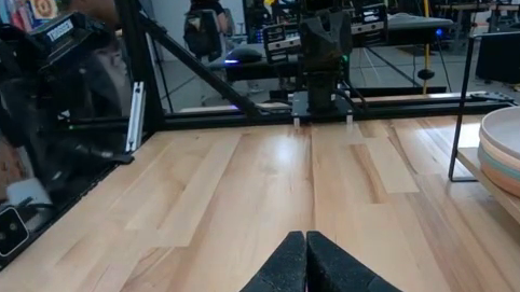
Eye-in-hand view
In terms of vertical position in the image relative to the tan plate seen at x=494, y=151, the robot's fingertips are further down.
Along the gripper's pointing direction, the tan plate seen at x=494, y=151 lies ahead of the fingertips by 0.236 metres.
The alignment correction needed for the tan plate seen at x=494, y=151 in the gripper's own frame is 0.204 metres to the right and 0.035 metres down.
